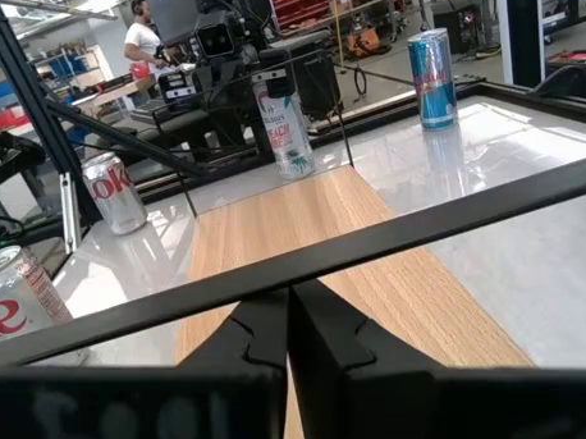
Actual length of the blue-tabbed can located at (x=427, y=44), please. Report lengths in centimeters.
Answer: Somewhere around 14.2 centimeters.
How far does the blue-tabbed can located at (x=427, y=44) lie from the point of view of this shot? Report lengths in centimeters.
Answer: Roughly 58.3 centimeters.
